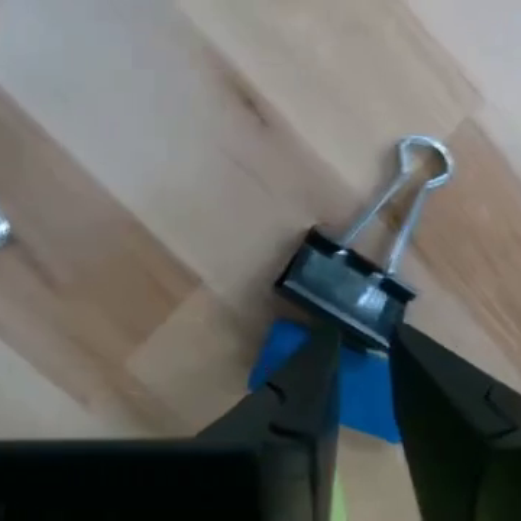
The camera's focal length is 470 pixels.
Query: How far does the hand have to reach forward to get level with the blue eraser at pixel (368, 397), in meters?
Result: About 0.006 m along the axis.
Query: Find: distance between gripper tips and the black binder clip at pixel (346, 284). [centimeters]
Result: 1.7 cm from the fingertips.
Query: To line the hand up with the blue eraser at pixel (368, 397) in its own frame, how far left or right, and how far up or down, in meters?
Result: The gripper should go 0.001 m right and 0.020 m down.
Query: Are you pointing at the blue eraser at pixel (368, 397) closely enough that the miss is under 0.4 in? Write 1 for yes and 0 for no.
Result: 0
